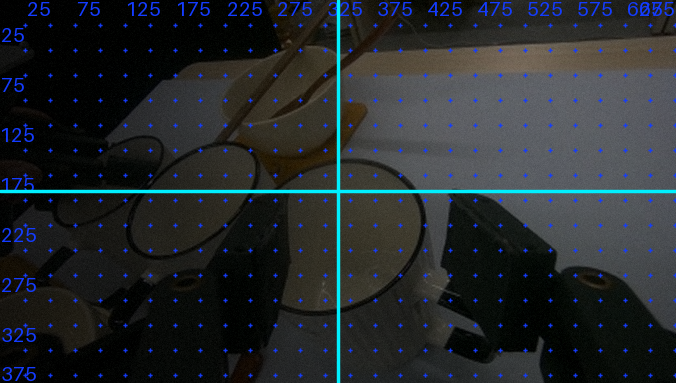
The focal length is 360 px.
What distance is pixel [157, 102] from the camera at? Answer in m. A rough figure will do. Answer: Estimated at 0.55 m.
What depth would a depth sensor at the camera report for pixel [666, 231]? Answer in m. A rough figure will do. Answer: I'd estimate 0.21 m.
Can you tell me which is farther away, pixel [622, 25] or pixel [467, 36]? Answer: My answer is pixel [467, 36].
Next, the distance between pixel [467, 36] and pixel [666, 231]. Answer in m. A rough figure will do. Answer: My estimate is 1.68 m.
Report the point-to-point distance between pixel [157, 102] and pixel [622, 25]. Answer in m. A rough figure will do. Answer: roughly 1.71 m
